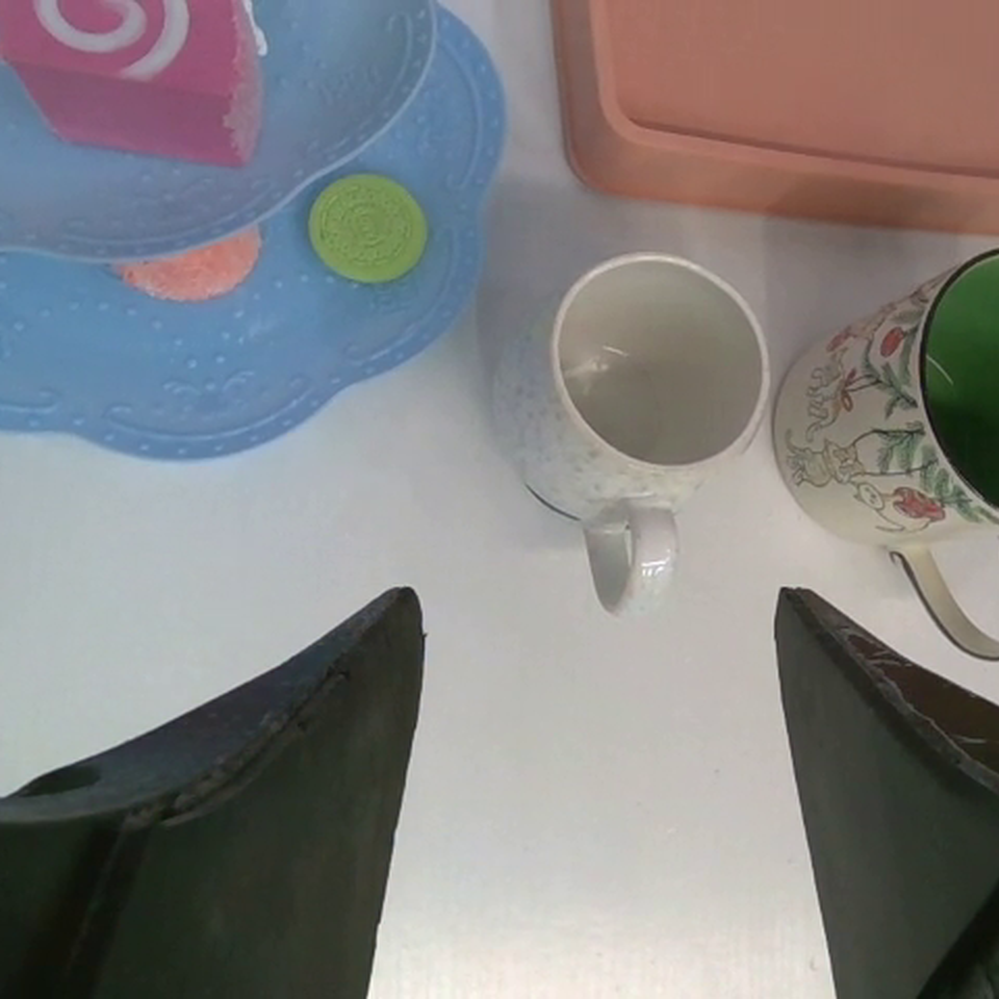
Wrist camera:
<question>Suppose a person claims the green disc is closer to the lens than the pink swirl roll. Is that person wrong or right?</question>
<answer>wrong</answer>
<question>Does reaching the green disc with the camera take a longer move than reaching the pink swirl roll?</question>
<answer>yes</answer>
<question>If I tell you to grab whichever is farther left in the image, which do you take, the pink swirl roll or the green disc?</question>
<answer>the pink swirl roll</answer>
<question>Seen from the camera, is the motion left or right when the hand shifts sideways from where the pink swirl roll is to where the green disc is?</question>
<answer>right</answer>
